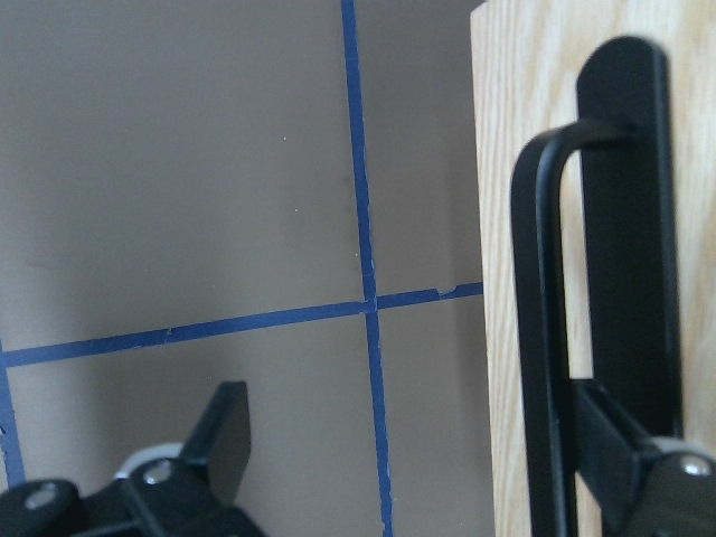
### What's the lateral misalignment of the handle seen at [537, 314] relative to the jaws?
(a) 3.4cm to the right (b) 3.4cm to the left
(a) 3.4cm to the right

